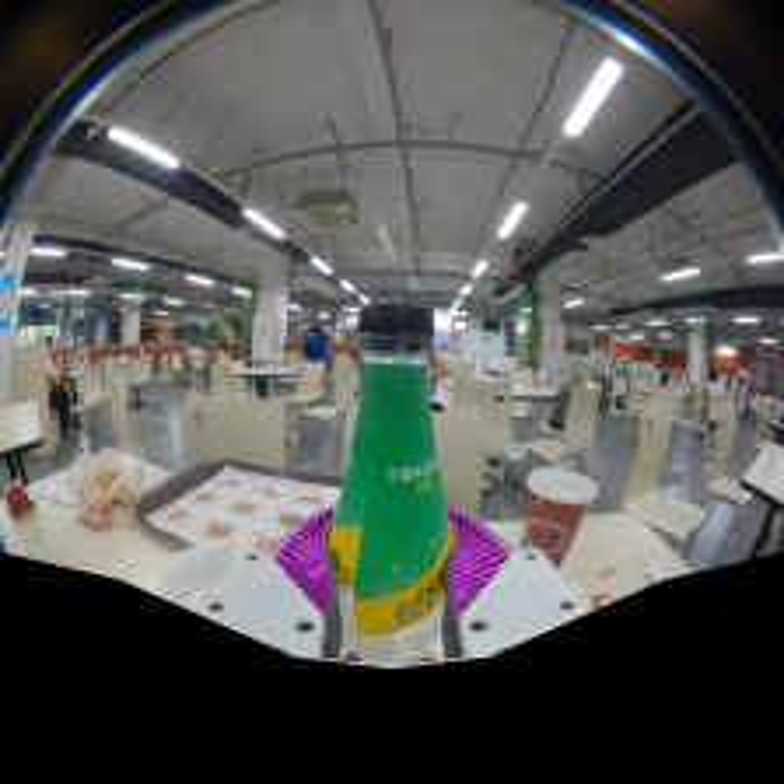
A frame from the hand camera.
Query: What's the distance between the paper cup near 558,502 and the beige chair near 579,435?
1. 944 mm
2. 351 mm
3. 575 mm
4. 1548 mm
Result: 4.
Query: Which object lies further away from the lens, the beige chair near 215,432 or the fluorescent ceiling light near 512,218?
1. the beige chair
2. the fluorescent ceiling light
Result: 2.
